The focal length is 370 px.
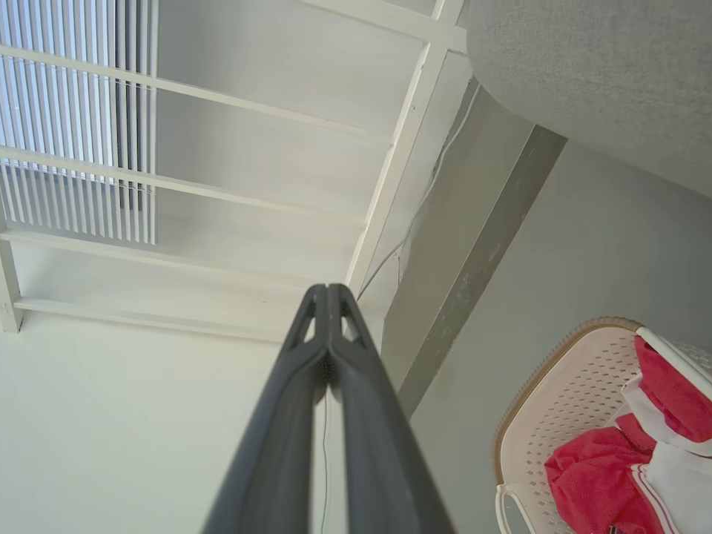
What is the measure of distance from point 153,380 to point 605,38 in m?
1.08

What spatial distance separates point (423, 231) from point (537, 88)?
2.324 ft

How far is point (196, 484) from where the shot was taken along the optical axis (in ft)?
2.91

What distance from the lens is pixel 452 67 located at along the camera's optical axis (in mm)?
898

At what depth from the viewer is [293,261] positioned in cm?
114.6

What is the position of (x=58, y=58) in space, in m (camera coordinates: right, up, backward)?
(-0.586, 0.416, -0.636)

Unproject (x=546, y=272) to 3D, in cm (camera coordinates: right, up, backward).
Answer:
(33.2, -1.0, -66.8)

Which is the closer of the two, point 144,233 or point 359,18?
point 359,18

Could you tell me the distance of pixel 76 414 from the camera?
838 mm

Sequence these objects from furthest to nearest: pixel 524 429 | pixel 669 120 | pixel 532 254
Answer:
pixel 532 254
pixel 524 429
pixel 669 120

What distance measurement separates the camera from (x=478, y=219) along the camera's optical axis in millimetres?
766

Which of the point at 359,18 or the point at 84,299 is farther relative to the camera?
the point at 84,299

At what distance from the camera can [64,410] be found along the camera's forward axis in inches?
32.78

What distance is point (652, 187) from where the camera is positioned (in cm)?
51.7

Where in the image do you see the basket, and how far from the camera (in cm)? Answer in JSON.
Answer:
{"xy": [554, 416], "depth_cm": 47.3}

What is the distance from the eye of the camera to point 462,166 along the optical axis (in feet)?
2.82

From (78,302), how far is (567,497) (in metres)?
1.10

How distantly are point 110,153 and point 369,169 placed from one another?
66.8 cm
